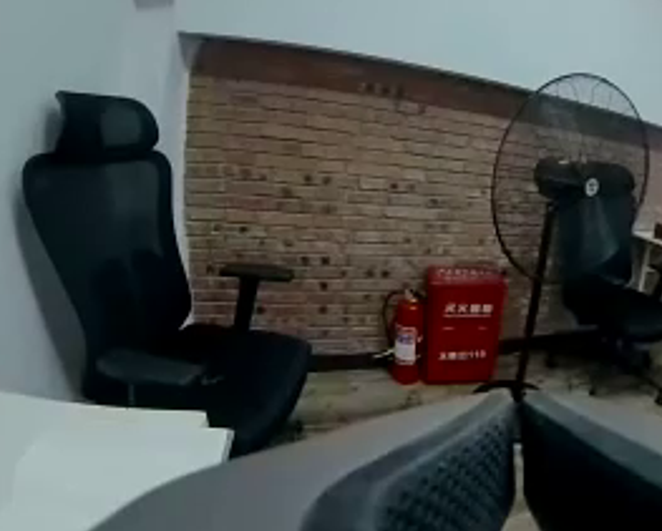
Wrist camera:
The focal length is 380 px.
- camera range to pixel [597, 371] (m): 1.687
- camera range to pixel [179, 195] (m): 1.604
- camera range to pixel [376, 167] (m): 1.610
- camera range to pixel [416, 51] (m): 1.339
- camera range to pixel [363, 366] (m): 1.901
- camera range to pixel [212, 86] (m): 1.495
